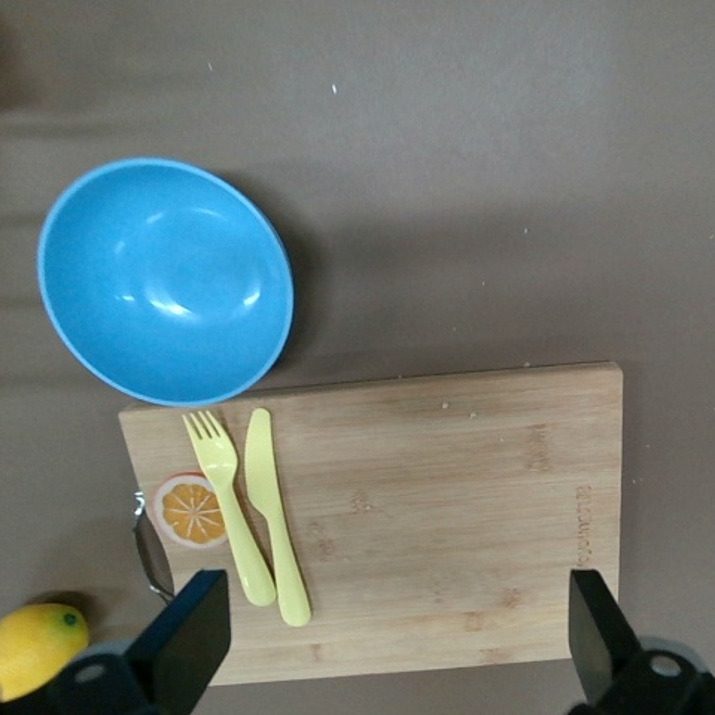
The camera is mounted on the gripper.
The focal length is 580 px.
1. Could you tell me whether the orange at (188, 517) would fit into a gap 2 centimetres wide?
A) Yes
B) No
B)
